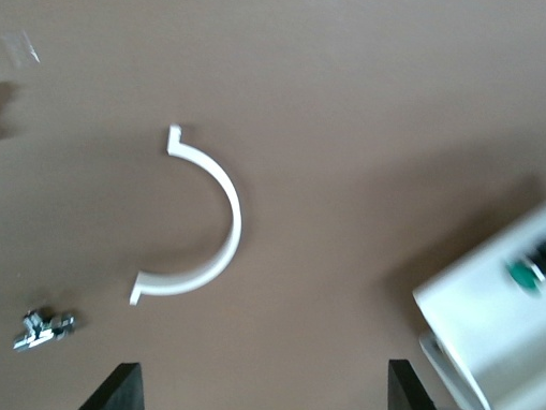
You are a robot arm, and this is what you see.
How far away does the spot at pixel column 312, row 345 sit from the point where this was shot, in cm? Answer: The spot at pixel column 312, row 345 sits about 51.6 centimeters away.
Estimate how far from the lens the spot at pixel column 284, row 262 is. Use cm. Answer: 47.6 centimeters or so.
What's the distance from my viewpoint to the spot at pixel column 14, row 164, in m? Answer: 0.410 meters from the camera.
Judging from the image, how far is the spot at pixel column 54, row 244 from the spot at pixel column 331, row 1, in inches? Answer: The distance is about 14.6 inches.
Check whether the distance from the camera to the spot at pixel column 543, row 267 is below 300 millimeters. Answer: no
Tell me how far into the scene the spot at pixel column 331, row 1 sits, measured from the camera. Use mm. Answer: The depth is 400 millimeters.
